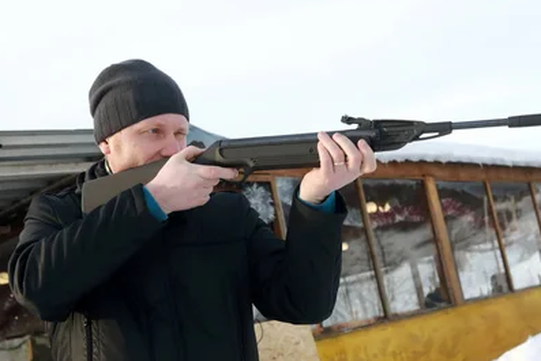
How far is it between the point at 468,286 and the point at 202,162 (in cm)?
796

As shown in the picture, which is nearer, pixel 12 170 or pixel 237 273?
pixel 237 273

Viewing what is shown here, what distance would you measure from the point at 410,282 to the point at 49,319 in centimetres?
725

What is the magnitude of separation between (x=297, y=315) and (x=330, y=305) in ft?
0.32

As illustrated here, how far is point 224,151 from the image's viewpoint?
2.23 m

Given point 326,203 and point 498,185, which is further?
point 498,185

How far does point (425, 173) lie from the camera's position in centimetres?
939

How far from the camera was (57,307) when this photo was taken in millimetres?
1857

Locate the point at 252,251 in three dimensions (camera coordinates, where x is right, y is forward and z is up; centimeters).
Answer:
(-5, 219, -21)

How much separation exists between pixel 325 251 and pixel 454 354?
719cm

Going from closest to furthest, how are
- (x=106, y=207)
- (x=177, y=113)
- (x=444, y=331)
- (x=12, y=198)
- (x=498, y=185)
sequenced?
(x=106, y=207) → (x=177, y=113) → (x=12, y=198) → (x=444, y=331) → (x=498, y=185)

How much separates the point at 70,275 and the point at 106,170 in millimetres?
591

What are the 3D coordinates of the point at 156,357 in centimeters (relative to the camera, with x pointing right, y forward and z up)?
(-29, 188, -45)

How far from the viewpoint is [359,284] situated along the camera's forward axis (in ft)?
26.8

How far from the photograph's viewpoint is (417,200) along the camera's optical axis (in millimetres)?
9316

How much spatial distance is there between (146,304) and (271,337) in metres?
4.77

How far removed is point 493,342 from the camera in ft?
30.7

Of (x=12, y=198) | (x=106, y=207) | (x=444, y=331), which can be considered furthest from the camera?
(x=444, y=331)

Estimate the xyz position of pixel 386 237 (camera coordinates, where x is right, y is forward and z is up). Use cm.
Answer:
(134, 869, -66)

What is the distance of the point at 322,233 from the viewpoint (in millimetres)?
2019

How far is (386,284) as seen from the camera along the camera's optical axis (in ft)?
27.7

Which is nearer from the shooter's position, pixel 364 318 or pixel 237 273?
pixel 237 273

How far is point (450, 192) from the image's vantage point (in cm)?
997
